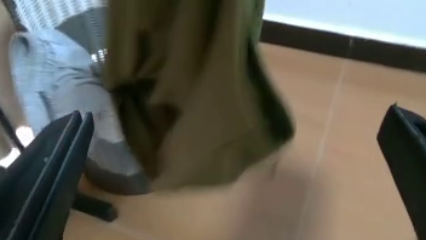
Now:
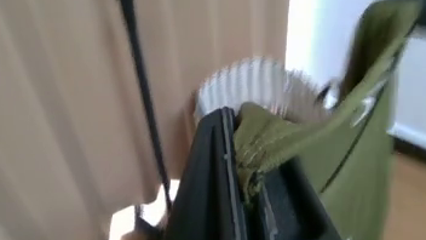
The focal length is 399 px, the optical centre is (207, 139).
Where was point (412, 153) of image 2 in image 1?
[276, 38]
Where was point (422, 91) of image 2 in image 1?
out of view
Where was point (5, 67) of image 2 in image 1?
out of view
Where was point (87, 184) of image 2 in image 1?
out of view
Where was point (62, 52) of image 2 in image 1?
out of view
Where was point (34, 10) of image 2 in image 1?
out of view
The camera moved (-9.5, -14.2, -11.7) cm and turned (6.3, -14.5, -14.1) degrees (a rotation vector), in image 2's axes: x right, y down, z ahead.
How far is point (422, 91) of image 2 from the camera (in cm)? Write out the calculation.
Match in image 1: out of view, so can't triangulate
Depth ≈ 129.1 cm
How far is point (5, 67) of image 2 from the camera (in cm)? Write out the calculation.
Match in image 1: out of view, so can't triangulate
Depth ≈ 77.3 cm
